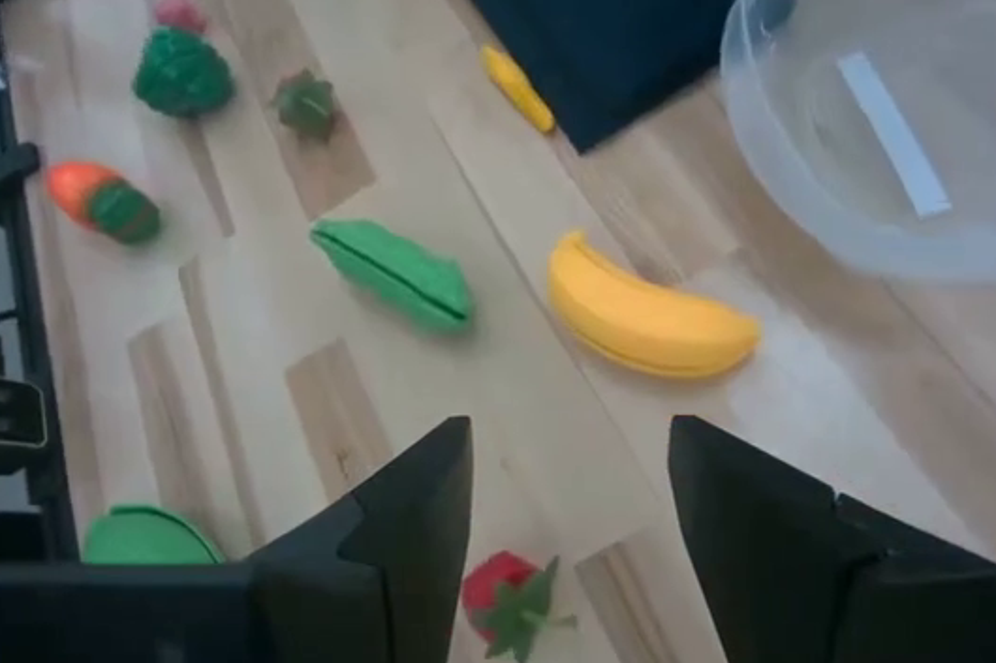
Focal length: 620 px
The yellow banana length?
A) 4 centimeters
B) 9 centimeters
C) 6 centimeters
B) 9 centimeters
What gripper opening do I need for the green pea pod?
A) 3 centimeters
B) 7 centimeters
A) 3 centimeters
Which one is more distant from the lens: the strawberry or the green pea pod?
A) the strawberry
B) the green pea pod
B) the green pea pod
